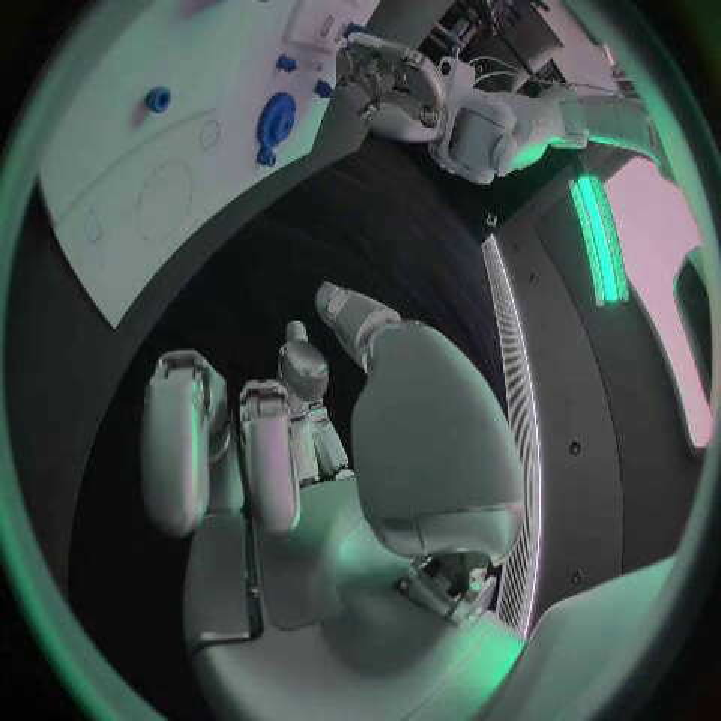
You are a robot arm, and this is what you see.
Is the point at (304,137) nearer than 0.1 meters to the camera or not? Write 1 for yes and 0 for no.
0
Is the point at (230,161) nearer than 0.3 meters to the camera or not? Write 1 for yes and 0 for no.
1
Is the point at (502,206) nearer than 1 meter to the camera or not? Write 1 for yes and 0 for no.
0
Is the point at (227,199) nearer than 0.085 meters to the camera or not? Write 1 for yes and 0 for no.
0
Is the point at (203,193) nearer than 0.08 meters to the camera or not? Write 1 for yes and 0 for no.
0
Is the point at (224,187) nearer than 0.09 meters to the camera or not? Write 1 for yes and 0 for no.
0
